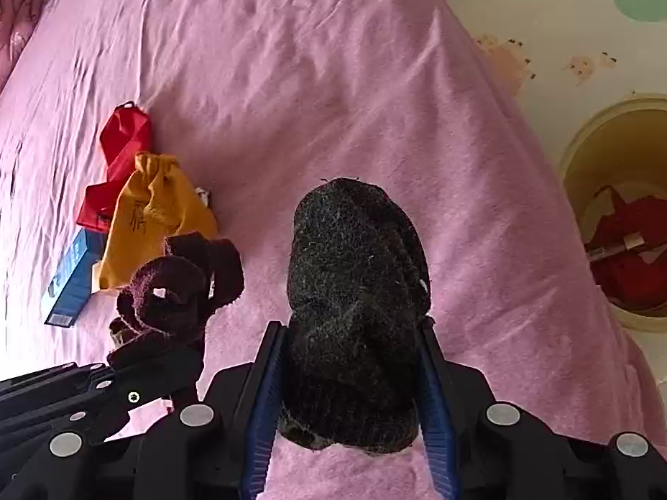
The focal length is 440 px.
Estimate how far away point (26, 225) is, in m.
0.758
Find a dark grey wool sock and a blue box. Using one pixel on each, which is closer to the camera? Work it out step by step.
Dark grey wool sock: at (356, 307), depth ≈ 10.4 cm
Blue box: at (72, 279), depth ≈ 49.1 cm
Comparison: 10.4 < 49.1
Answer: dark grey wool sock
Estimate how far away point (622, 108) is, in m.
0.469
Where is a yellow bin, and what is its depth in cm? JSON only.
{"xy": [665, 142], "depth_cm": 51.3}
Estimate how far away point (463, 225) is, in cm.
29.1
